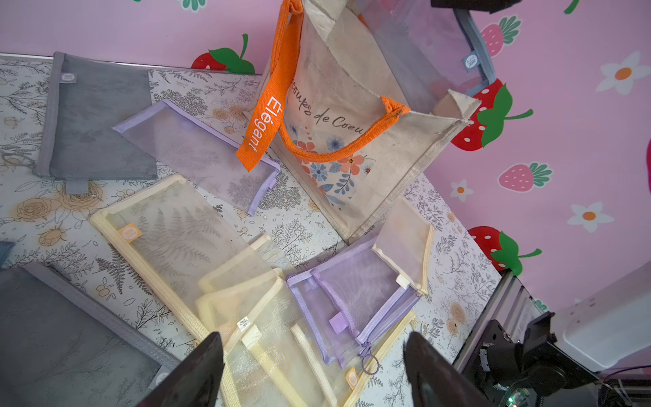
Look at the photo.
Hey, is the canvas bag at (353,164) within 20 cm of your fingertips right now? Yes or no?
no

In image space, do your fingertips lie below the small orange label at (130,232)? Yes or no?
Yes.

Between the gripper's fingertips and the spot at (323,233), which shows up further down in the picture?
In the picture, the gripper's fingertips appear further down.

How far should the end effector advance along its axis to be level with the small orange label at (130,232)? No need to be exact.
7 in more.

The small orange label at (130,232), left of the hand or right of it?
Looks like left.

